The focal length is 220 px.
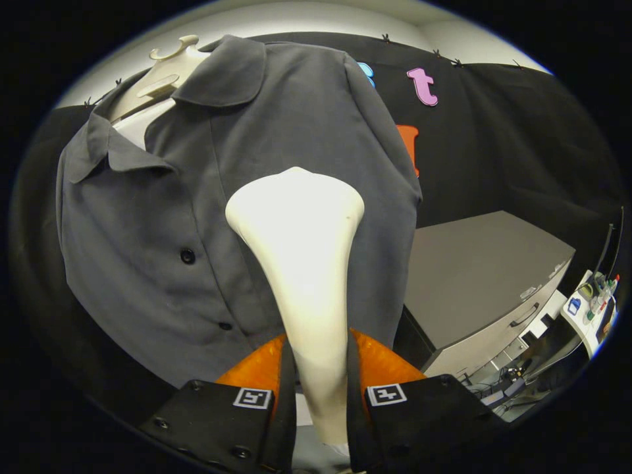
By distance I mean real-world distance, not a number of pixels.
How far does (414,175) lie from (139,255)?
0.28 m

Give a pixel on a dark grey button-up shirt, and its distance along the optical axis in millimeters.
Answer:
[156, 217], 151 millimeters

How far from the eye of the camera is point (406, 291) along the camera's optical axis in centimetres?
28.9

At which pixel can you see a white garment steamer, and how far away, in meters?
[305, 263], 0.122 meters

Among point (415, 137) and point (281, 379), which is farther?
point (415, 137)

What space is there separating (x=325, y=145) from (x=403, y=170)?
0.08 metres

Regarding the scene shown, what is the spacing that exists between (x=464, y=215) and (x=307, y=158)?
1363 mm

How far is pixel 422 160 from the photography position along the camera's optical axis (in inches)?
37.19

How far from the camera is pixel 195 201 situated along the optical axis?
15.8 centimetres

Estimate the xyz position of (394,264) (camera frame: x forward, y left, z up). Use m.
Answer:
(0.206, -0.079, -0.031)

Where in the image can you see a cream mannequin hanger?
[169, 73]

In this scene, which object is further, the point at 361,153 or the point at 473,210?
the point at 473,210

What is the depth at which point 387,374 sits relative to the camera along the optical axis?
7.7 centimetres

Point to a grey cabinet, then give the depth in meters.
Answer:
(478,276), 0.279 meters

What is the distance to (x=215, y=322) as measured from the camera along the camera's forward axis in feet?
0.62

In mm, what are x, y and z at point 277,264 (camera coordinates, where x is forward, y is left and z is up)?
(124, 23, -18)

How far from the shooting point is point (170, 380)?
0.19m

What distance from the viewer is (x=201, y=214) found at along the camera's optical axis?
0.16 metres

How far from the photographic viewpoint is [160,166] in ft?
0.43

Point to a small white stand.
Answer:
[580, 321]

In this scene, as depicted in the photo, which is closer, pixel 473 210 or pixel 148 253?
pixel 148 253

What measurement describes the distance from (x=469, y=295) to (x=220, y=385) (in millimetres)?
329
